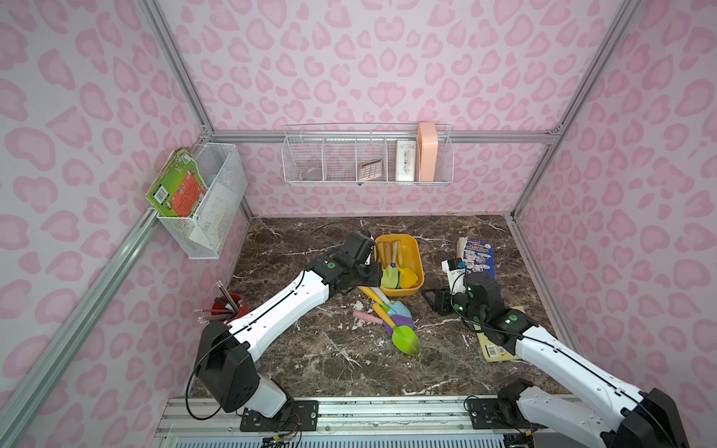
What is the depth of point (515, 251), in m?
1.107
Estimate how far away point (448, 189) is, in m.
1.185
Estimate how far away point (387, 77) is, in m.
0.852
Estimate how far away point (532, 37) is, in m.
0.777
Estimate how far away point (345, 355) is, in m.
0.854
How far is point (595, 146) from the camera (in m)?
0.854
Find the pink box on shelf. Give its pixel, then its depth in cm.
(428, 140), 82.6 cm
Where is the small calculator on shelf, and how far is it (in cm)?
(372, 169), 96.4 cm
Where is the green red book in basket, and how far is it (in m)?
(179, 188), 0.733 m
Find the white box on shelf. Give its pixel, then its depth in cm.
(406, 150), 93.5 cm
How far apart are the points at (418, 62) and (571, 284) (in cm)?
89.1
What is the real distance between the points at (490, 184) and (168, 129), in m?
1.144
